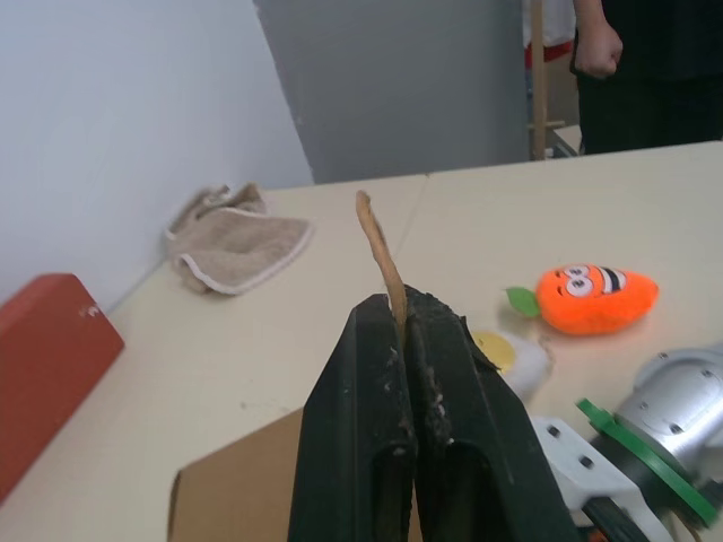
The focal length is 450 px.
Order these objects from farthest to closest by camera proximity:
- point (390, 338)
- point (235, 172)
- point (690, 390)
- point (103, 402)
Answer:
point (235, 172) → point (103, 402) → point (690, 390) → point (390, 338)

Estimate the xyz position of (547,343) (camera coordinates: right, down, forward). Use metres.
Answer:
(0.156, 0.059, 0.376)

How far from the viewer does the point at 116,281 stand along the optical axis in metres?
0.649

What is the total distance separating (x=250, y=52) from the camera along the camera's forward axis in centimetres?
88.2

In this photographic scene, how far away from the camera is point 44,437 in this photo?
0.454m

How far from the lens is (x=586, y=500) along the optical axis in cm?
18.3

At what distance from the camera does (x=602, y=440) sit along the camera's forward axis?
0.756 feet

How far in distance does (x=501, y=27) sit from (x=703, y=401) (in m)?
0.911

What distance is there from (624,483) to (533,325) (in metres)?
0.211

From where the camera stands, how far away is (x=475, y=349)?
73 mm

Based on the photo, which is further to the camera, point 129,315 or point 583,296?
point 129,315

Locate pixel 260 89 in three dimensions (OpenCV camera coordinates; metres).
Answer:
(-0.208, -0.378, 0.911)

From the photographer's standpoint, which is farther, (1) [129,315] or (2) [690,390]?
(1) [129,315]

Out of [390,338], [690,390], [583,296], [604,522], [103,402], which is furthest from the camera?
[103,402]

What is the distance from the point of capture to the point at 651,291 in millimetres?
351

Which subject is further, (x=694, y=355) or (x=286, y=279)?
(x=286, y=279)

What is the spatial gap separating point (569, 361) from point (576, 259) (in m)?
0.133

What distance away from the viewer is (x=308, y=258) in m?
0.606

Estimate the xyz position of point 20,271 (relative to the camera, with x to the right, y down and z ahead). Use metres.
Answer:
(-0.411, -0.003, 0.533)

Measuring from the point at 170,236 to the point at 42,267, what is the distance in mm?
176

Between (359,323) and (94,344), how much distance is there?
54.4 centimetres

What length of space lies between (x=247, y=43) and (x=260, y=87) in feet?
0.273

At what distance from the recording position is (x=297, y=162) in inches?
40.57
